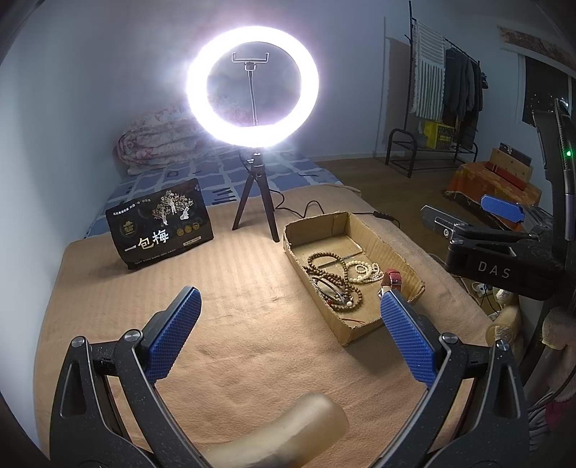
Order the spot at pixel (224, 316) and the spot at pixel (428, 273) by distance to the camera: which is closest?
Answer: spot at pixel (224, 316)
camera to the spot at pixel (249, 46) distance pls
In cm, please.
Answer: 31.3
Say which is more distant from the camera: the spot at pixel (414, 288) or the spot at pixel (134, 66).
Answer: spot at pixel (134, 66)
distance from camera to the spot at pixel (171, 251)? In cm, please.
Answer: 46.1
What's the depth to the spot at pixel (140, 277)? In cm, please.
Answer: 40.8
Please estimate how far the spot at pixel (249, 46) lies from the spot at pixel (140, 277). In cm, please.
Answer: 53.0
What distance separates the spot at pixel (134, 66) from the spot at pixel (414, 288)? In cm, please.
Answer: 184.6
Please determine how far apart the spot at pixel (224, 316) and the spot at pixel (171, 251) are. In cm, please.
Answer: 22.0
